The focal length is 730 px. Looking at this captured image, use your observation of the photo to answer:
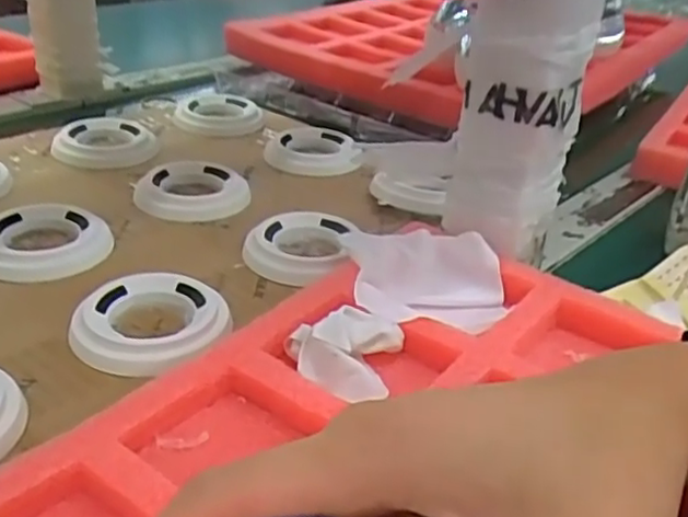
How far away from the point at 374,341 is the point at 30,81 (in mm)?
503

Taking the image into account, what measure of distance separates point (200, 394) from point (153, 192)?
0.677 ft

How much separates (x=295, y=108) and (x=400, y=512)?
0.52 m

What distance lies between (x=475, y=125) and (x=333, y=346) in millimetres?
142

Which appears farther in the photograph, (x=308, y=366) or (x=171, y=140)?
(x=171, y=140)

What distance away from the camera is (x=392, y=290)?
0.35 metres

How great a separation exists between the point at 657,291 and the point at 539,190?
0.10 meters

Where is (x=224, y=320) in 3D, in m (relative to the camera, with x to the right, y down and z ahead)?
(-0.056, 0.029, 0.347)

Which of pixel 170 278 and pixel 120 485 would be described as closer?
pixel 120 485

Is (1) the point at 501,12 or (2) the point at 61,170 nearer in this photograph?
(1) the point at 501,12

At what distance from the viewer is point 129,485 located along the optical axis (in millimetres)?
233

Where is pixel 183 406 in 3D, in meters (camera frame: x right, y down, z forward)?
(-0.061, 0.056, 0.277)

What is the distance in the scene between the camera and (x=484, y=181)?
1.219 ft

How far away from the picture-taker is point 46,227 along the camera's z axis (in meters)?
0.41

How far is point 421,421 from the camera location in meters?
0.17

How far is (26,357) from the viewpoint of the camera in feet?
1.05

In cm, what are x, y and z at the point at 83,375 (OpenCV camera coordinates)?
(-11.1, 5.0, 31.3)

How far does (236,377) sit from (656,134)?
43.5 centimetres

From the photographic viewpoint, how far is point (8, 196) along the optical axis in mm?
466

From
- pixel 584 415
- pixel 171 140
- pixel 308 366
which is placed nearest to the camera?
pixel 584 415

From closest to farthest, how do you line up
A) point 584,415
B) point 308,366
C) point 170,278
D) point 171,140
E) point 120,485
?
point 584,415, point 120,485, point 308,366, point 170,278, point 171,140

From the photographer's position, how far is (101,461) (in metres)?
0.24

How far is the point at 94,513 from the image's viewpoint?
23.9 cm
